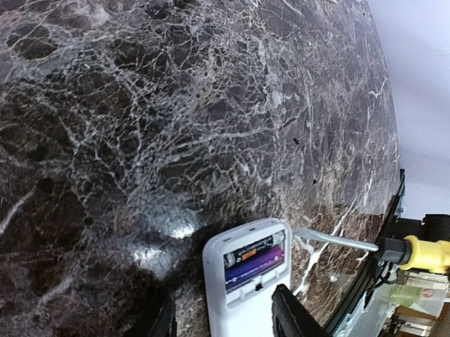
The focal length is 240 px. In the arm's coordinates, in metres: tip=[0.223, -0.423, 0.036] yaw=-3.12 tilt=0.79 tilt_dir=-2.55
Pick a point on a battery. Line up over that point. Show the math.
Battery: at (263, 245)
Going straight down, the gripper lands at: (209, 288)
Offset right in the image: about 0.034 m
Offset up in the image: about 0.013 m
Image right, in the arm's axes = (cos(yaw), sin(yaw)) = (cos(-3.12), sin(-3.12)) = (-1.000, -0.022)
Image up, in the arm's axes = (-sin(yaw), cos(yaw)) = (0.022, -1.000)
Move = offset right * image right + offset up * image up = 0.034 * (-1.000, -0.022) + 0.013 * (0.022, -1.000) = (-0.034, -0.014) m
Goal = tip + move = (0.223, -0.423) + (-0.034, -0.014) = (0.189, -0.437) m
Distance to move = sqrt((-0.034)^2 + (-0.014)^2) = 0.037 m
Lined up before moving (within 0.02 m)? 0.037 >= 0.02, so no
